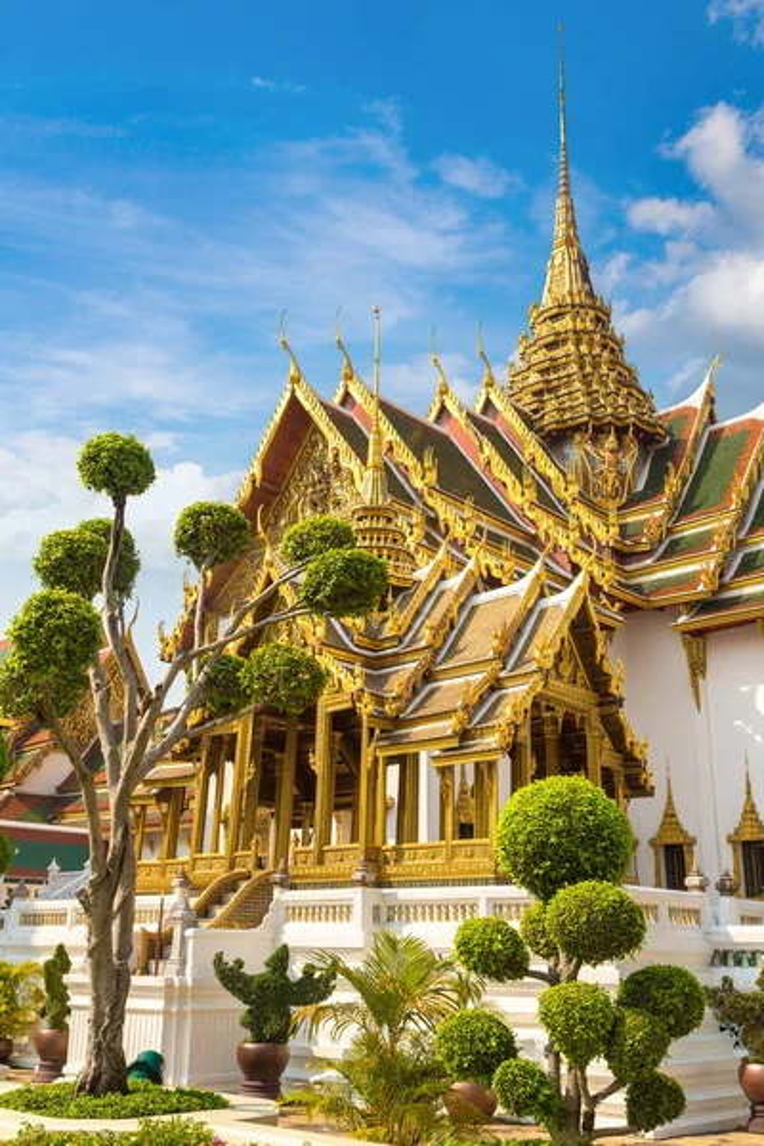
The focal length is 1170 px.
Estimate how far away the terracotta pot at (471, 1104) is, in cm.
653.5
